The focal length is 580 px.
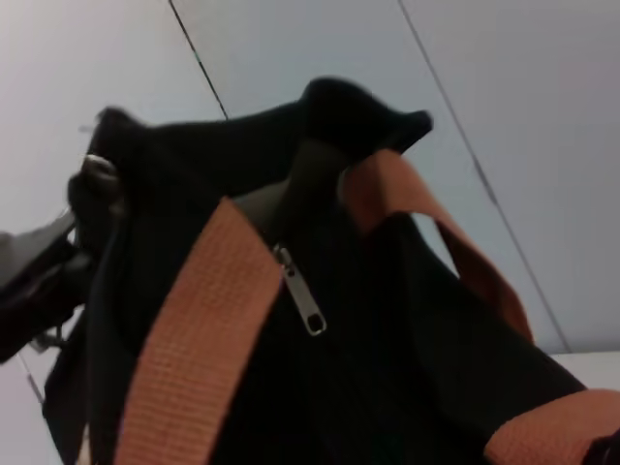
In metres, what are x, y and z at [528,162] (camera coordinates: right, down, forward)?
(0.198, -0.067, 0.552)

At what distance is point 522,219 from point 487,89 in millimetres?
130

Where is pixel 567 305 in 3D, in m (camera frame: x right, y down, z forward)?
(0.244, 0.070, 0.575)

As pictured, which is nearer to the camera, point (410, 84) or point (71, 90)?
point (410, 84)

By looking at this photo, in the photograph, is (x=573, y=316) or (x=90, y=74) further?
(x=90, y=74)

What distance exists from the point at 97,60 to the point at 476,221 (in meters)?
0.594

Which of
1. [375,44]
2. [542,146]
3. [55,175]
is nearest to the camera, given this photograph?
[542,146]

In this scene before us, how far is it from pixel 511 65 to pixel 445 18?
0.084 m

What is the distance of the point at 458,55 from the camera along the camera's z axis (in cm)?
57.0

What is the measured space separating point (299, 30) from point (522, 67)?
30.2 centimetres

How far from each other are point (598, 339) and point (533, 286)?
76 mm

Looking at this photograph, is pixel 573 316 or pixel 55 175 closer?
pixel 573 316

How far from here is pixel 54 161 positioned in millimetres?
802

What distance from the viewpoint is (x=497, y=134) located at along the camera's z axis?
56.7cm

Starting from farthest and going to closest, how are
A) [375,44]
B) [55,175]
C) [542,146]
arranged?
1. [55,175]
2. [375,44]
3. [542,146]

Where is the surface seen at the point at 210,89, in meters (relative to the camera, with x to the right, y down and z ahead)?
(-0.168, -0.229, 0.934)

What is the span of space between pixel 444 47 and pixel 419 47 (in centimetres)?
3.0

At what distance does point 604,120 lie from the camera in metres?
0.487

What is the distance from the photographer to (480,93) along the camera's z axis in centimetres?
56.7

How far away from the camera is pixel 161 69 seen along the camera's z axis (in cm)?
90.5

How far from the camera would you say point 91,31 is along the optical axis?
866 millimetres

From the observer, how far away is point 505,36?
1.731 feet

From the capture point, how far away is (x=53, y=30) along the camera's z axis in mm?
840
